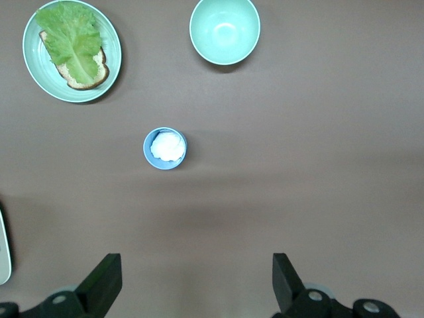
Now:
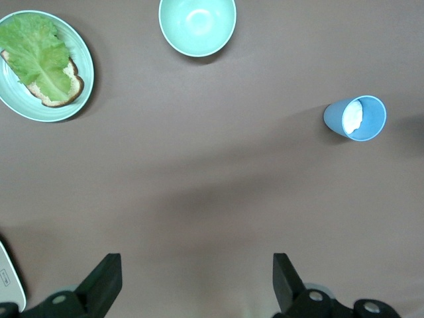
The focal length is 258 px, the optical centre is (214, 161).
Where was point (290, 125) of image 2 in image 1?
[294, 142]
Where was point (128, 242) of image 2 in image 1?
[122, 230]
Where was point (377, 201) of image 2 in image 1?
[366, 228]
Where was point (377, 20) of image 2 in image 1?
[386, 59]
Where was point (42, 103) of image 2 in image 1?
[67, 84]
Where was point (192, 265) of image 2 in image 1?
[179, 262]
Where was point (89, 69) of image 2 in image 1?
[117, 60]
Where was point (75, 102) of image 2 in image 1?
[98, 88]
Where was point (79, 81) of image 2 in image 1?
[105, 69]
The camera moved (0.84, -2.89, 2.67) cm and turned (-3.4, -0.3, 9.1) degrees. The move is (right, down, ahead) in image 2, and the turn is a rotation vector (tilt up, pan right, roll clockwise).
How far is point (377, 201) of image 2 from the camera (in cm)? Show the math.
In image 1: (366, 228)
Lens distortion: small
Without the rotation = (366, 228) rotated by (3.4, 0.3, -9.1) degrees = (374, 187)
Disparity in y = 187 - 201 = -14 px
Pixels from centre = 187 - 161 = 26 px
Depth = (focal length * move down - pixels from centre * move ahead) / disparity = (258 * (-2.89) - 26 * 2.67) / (-14) = (-745.62 - 69.42) / (-14) = -815.04 / (-14) = 58.2 cm
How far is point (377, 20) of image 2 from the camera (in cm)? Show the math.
In image 1: (386, 59)
Lens distortion: small
Without the rotation = (386, 59) rotated by (3.4, 0.3, -9.1) degrees = (373, 13)
Disparity in y = 13 - 20 = -7 px, too small to triangulate
Depth by eye: about 49.6 cm
